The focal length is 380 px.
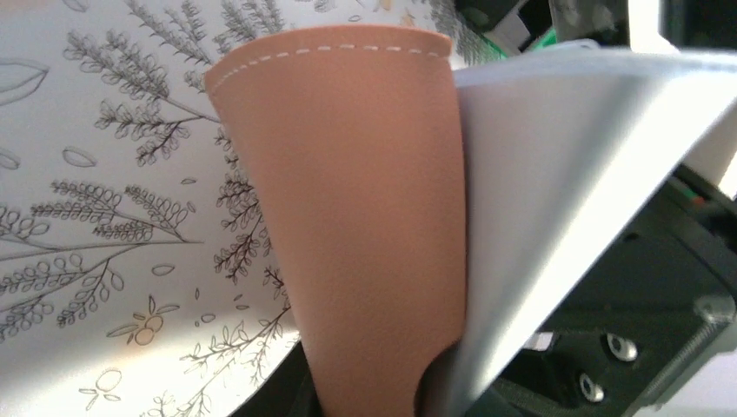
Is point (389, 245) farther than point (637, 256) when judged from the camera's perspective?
No

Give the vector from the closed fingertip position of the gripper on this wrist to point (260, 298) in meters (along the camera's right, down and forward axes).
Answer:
(-0.043, 0.000, 0.047)

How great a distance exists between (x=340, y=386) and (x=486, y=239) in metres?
0.038

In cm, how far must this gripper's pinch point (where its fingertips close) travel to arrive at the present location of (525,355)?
5.3

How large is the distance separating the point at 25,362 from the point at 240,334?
6.0cm

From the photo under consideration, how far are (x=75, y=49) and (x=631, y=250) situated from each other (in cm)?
14.1

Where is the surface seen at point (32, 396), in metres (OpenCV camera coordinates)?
(-0.077, 0.043, 0.086)

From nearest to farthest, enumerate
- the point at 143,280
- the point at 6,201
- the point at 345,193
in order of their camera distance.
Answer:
the point at 345,193 < the point at 6,201 < the point at 143,280

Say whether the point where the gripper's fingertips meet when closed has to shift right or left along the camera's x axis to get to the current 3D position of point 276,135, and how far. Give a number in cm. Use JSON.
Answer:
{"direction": "left", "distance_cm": 1.7}

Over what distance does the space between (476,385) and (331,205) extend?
3.7 centimetres

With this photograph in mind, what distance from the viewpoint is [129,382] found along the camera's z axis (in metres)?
0.103

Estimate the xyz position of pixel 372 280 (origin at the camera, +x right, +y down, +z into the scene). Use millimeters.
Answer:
(0, 12, 62)

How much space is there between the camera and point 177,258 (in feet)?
0.373

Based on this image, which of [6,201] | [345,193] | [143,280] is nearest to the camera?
[345,193]

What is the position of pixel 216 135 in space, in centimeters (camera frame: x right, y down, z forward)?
(-5.0, -2.4, 12.3)

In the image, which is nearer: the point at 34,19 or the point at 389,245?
the point at 389,245

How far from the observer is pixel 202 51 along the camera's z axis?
118 millimetres

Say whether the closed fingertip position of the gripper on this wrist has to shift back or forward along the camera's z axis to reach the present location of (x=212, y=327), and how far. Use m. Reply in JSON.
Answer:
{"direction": "forward", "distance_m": 0.030}

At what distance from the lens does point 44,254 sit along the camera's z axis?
0.086 metres

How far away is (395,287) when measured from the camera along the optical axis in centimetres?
6.2

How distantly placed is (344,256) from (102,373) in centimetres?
8.3

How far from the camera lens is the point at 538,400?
10.8 cm

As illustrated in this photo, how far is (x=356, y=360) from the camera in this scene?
6.6cm

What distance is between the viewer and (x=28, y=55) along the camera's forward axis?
0.083m

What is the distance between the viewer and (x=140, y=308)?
4.13 inches

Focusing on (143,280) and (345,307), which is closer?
(345,307)

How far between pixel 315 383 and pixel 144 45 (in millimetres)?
99
